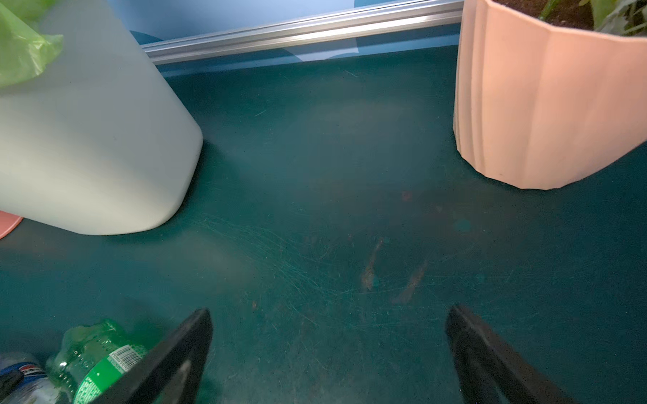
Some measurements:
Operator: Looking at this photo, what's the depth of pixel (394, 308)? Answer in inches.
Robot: Looks like 10.2 in.
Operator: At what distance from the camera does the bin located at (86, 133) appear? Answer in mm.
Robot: Maybe 239 mm.
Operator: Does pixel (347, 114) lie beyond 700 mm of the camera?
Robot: no
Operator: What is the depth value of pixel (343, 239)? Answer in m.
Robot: That's 0.304 m.
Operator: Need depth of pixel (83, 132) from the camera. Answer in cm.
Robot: About 23.5 cm.
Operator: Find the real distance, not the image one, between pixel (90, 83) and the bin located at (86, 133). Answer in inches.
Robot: 1.9 in or so.
